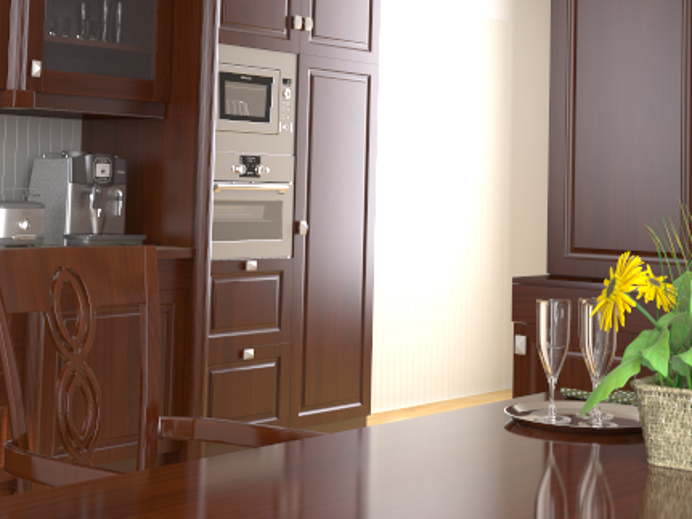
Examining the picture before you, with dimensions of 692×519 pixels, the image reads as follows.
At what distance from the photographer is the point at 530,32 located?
771 cm

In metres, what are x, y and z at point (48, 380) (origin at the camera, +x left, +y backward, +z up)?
(0.91, -4.47, -0.36)

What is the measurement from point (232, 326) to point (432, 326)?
2154 mm

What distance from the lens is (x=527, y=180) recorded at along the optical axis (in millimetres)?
7749

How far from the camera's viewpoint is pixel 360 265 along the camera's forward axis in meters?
5.67

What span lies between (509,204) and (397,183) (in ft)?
3.38

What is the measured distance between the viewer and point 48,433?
4.48 meters

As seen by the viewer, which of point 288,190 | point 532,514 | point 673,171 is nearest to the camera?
point 532,514

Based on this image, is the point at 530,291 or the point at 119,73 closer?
the point at 530,291

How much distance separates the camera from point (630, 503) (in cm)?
134

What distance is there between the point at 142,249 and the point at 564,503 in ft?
3.42

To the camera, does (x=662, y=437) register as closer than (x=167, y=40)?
Yes

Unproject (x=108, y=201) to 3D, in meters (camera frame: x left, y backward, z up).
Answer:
(0.81, -4.89, 0.20)

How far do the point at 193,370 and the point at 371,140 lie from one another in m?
1.32

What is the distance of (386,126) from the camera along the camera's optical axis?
6.71m

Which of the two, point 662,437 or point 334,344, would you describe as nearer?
point 662,437

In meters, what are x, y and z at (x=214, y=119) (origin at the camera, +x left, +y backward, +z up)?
(0.45, -4.87, 0.48)

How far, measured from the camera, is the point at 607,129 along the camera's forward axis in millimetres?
3959

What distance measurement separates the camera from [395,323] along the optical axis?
6852 mm

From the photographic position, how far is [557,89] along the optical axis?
4054 mm

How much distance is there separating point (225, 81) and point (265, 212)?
0.52 metres

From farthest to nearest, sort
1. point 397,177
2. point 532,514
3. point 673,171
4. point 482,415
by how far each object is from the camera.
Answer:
point 397,177 → point 673,171 → point 482,415 → point 532,514

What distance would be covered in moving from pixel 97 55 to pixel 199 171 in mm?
527
